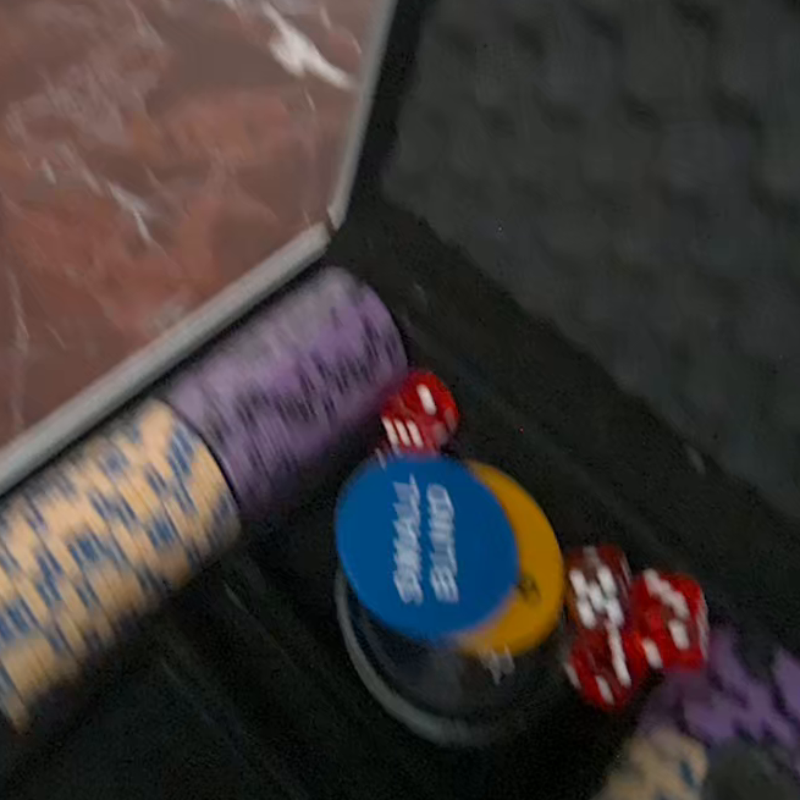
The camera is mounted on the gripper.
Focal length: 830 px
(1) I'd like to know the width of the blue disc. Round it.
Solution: Approximately 5 centimetres.
